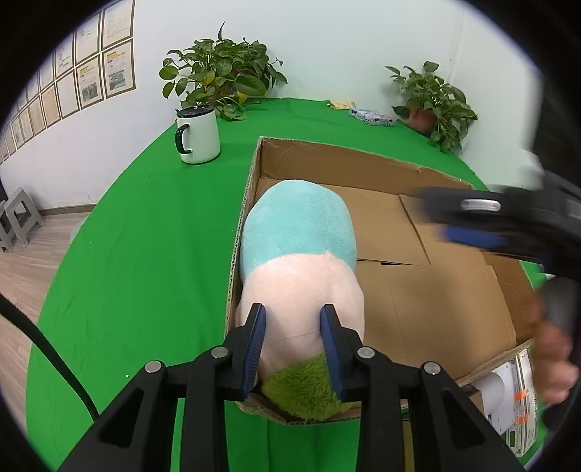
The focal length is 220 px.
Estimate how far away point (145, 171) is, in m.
0.368
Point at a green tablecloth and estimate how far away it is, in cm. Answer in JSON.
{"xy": [145, 236], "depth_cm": 26.0}
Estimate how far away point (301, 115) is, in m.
0.666
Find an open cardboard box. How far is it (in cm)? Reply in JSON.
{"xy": [429, 312], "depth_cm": 22.5}
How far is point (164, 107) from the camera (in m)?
0.814
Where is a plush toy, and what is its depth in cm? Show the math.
Pixel: (298, 261)
Endpoints: (239, 300), (364, 300)
Apparent size = 364 - 239 = 125 px
Real size ≈ 7.7 cm
Depth = focal length × real size / apparent size = 220 × 7.7 / 125 = 13.6 cm
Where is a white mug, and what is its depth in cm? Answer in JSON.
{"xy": [198, 133], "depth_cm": 34.6}
